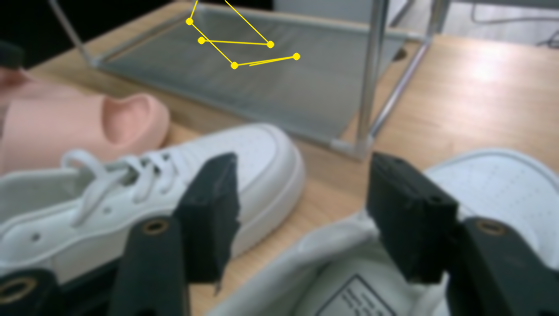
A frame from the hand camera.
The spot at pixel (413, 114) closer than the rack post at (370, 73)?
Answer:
no
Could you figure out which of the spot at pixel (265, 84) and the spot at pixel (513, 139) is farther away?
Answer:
spot at pixel (265, 84)
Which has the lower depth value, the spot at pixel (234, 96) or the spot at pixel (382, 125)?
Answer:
spot at pixel (382, 125)
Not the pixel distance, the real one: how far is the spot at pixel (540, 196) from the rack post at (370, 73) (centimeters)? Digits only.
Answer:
12.8
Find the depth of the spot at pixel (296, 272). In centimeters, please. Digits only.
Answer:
11.5
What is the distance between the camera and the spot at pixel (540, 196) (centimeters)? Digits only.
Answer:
16.6
